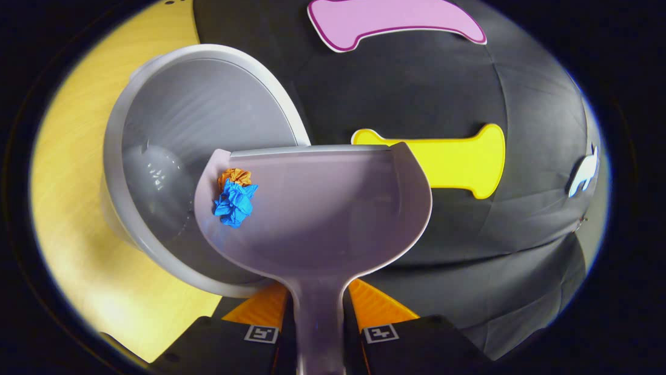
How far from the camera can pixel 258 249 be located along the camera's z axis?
0.490 ft

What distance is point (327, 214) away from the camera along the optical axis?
0.546 ft

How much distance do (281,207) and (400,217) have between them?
0.351ft

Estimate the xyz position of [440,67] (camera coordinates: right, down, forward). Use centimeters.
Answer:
(27.5, -34.1, 33.9)

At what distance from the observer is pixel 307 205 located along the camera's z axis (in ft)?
0.556

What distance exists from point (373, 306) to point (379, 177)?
127 mm

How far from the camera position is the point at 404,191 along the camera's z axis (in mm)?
172

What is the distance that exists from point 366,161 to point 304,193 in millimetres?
69

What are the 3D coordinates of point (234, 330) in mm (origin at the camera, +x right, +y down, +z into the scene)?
(-41, 71, 54)

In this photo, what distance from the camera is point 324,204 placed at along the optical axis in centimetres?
17.0

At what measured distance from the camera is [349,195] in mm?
173

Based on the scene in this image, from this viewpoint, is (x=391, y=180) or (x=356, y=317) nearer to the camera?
(x=356, y=317)

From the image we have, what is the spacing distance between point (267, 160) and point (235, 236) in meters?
0.090

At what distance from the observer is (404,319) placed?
7.2 centimetres

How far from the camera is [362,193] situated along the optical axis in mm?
174

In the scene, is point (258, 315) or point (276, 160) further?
point (276, 160)

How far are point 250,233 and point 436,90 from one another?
0.526 m

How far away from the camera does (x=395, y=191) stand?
176 millimetres

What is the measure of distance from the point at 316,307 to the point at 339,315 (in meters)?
0.015

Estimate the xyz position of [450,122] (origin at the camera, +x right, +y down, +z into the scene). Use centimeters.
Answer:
(32.4, -20.0, 43.2)

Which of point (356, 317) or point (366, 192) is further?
point (366, 192)
